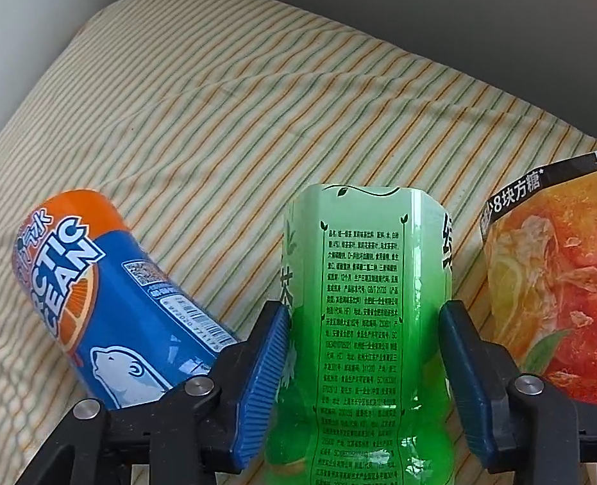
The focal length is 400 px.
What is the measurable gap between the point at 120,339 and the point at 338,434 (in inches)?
2.98

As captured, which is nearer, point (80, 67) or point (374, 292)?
point (374, 292)

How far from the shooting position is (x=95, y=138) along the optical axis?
0.231 m

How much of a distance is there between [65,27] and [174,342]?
38.0 centimetres

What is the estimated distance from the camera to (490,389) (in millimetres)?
72

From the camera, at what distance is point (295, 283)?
117 millimetres

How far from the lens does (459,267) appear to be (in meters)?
0.171

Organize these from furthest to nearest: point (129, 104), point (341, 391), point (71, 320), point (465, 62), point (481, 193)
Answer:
point (465, 62), point (129, 104), point (481, 193), point (71, 320), point (341, 391)

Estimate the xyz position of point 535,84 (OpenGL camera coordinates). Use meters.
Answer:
(0.200, 0.135, -0.274)

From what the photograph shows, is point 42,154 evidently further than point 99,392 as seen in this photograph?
Yes

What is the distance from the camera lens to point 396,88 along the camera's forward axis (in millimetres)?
208

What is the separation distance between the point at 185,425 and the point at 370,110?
18.5cm

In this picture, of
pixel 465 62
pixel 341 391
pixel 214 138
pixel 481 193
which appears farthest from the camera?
pixel 465 62

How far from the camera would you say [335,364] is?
0.105 m

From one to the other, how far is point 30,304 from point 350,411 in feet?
0.664

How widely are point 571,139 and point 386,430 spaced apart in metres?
0.194

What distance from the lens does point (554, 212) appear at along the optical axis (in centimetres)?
10.4

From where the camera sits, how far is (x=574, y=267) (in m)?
0.094

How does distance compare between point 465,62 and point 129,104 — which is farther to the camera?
point 465,62

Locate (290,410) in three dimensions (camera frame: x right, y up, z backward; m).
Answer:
(-0.004, -0.049, -0.107)

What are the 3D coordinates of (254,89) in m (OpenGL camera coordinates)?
(-0.029, 0.091, -0.224)

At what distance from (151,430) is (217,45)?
0.245 meters

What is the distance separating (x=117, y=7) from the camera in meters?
0.295
